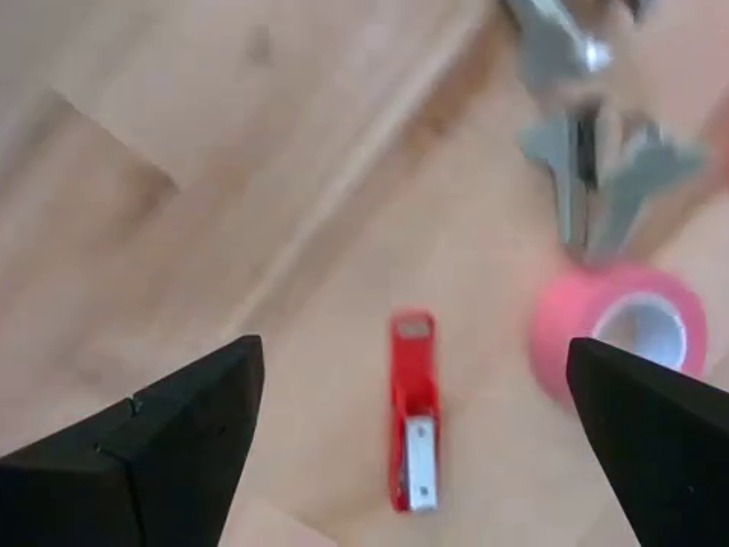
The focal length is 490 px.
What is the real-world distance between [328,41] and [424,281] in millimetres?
88

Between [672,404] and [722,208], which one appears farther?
[722,208]

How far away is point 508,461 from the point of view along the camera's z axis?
20.3 centimetres

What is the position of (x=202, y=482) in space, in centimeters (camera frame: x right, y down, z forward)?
(-2.6, 3.4, 7.8)

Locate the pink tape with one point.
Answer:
(620, 325)

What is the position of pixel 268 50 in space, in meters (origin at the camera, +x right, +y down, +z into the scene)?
(-0.031, -0.071, 0.157)

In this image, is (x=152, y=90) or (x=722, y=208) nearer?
(x=152, y=90)

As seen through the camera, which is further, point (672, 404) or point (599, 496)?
point (599, 496)

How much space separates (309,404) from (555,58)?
14.6 centimetres

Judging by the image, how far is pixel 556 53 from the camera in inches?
6.30

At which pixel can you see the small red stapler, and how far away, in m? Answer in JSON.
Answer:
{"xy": [412, 427], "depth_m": 0.178}

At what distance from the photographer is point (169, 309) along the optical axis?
0.164 metres

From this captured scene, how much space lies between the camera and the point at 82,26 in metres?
0.145

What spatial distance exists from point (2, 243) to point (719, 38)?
266mm

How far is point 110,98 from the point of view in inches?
5.90

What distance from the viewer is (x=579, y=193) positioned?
18.5 centimetres

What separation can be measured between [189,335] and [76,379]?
0.126ft

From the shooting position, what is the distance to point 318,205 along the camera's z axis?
0.169 m

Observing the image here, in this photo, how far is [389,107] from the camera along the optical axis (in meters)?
0.168
